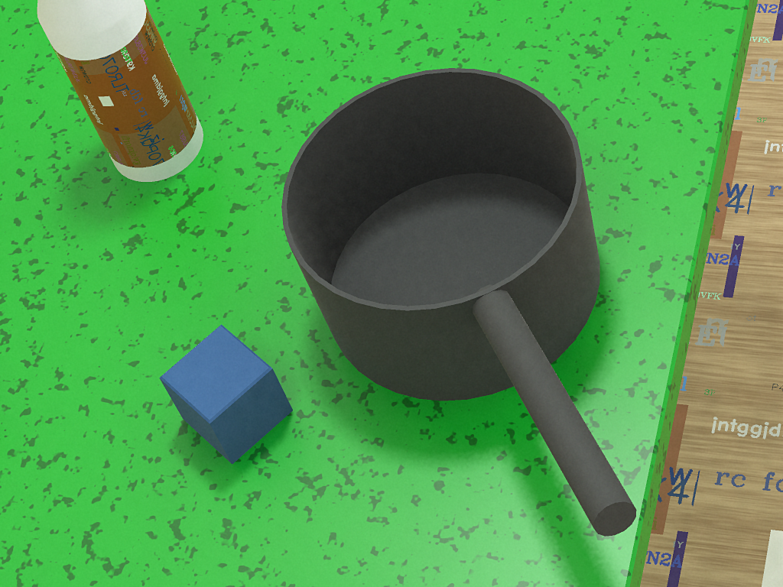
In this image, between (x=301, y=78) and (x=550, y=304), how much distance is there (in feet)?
0.969

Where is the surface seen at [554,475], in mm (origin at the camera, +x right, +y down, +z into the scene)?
(89, 100, 1072)

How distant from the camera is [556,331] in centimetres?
109.7

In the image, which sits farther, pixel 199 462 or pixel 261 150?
pixel 261 150

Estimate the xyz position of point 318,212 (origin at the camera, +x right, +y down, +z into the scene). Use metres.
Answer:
(-0.043, -0.047, 1.152)

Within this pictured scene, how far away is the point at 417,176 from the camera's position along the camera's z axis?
47.27 inches

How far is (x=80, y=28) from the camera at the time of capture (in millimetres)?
1150

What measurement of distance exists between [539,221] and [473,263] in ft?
0.156

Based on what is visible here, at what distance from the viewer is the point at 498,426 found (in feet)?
3.602

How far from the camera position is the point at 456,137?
3.860ft

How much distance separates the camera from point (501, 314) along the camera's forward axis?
1.021m

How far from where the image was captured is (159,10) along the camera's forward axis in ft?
4.438

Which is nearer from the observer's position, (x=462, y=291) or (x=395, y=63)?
(x=462, y=291)

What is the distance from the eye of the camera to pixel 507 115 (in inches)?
45.11

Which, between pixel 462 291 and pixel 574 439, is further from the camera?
pixel 462 291

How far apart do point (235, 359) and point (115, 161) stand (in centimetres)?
21.6

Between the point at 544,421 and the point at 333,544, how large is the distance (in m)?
0.174
